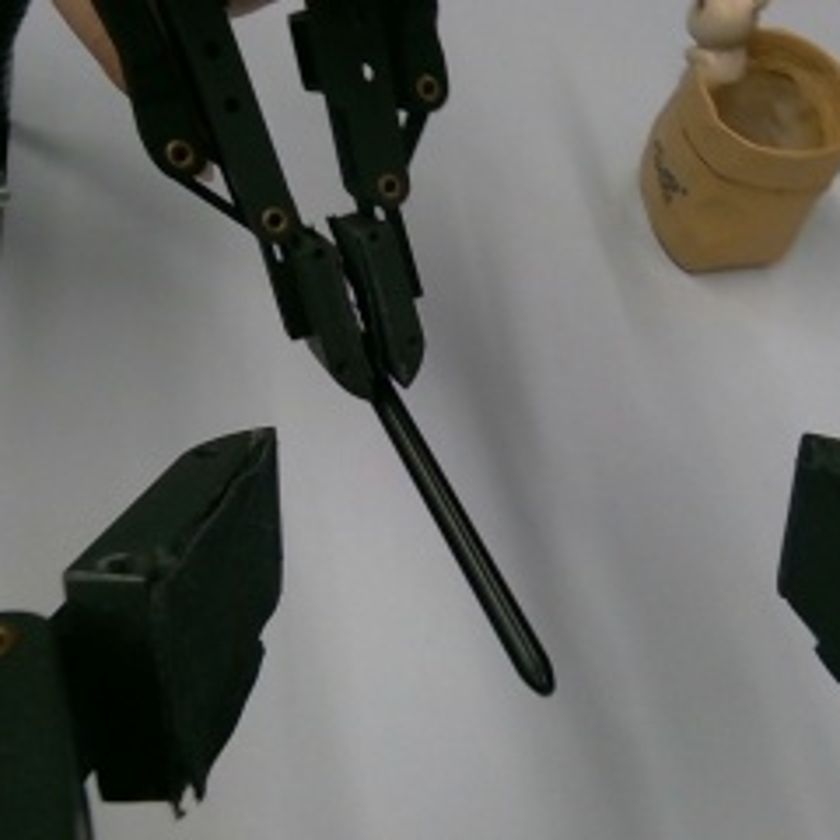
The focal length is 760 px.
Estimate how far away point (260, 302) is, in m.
0.335
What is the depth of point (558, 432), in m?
0.312
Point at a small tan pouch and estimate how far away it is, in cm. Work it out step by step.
Location: (785, 120)
Edge pixels: (669, 105), (812, 198)
Apparent span = √((812 - 669)² + (198 - 105)²) = 171 px
Physical span ≈ 7.1 cm
Depth = focal length · physical span / apparent span = 760 · 7.1 / 171 = 31.6 cm
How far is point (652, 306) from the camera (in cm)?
34.5
